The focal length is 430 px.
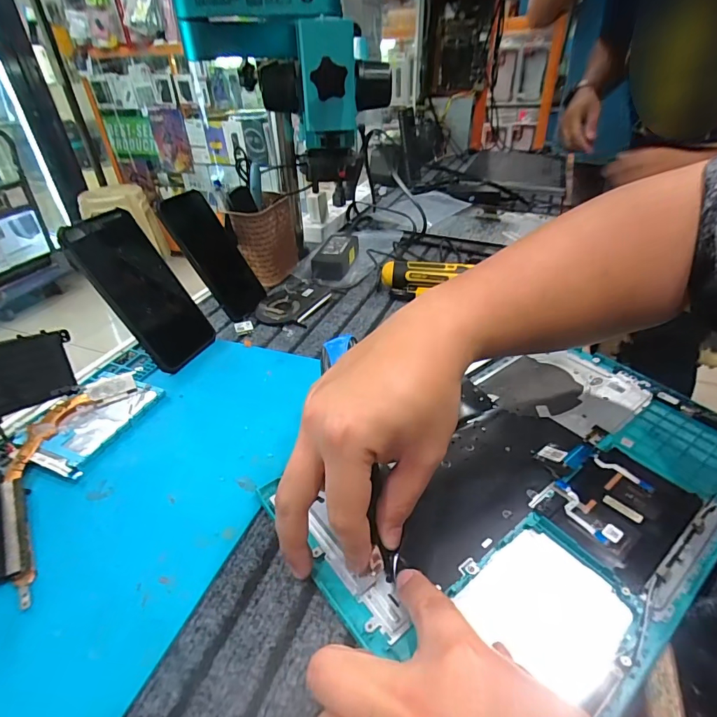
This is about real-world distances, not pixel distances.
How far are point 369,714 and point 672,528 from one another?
9.66 inches

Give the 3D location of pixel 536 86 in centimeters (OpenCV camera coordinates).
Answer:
(86.4, -131.8, 206.6)

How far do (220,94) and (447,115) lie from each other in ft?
4.931

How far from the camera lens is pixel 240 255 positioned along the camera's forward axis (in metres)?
0.578

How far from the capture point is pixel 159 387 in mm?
422

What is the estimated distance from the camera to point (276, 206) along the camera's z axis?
0.571m

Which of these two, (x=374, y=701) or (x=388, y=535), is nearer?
(x=374, y=701)

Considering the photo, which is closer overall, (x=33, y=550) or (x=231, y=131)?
(x=33, y=550)

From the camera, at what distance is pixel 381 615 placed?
25.0cm

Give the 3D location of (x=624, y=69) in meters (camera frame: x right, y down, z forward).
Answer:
(0.571, -0.621, 0.916)

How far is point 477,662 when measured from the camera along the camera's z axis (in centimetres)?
16.1

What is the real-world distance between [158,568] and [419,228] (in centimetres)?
64.9

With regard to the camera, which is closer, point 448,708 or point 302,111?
point 448,708

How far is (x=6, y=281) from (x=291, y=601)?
9.114ft

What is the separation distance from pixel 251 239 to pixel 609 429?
0.471 metres

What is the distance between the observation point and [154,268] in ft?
1.512

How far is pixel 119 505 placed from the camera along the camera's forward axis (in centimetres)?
31.9

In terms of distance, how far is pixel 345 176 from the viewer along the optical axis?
59.4 cm

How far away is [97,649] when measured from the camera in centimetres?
24.4

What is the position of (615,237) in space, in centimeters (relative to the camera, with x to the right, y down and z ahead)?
(17.4, -8.2, 28.9)

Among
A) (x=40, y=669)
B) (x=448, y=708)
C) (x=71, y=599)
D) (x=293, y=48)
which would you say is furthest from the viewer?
(x=293, y=48)

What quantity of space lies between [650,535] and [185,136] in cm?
286.6

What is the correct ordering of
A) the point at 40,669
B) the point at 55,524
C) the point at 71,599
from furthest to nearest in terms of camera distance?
the point at 55,524
the point at 71,599
the point at 40,669
